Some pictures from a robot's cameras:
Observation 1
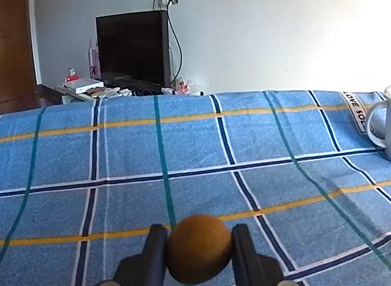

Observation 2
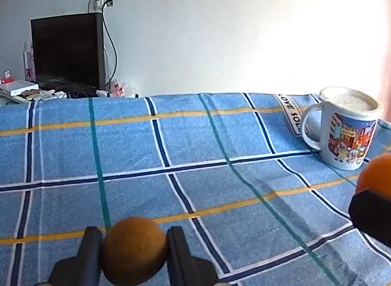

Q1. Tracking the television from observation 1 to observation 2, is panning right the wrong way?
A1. yes

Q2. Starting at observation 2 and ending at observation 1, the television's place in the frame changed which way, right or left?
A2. right

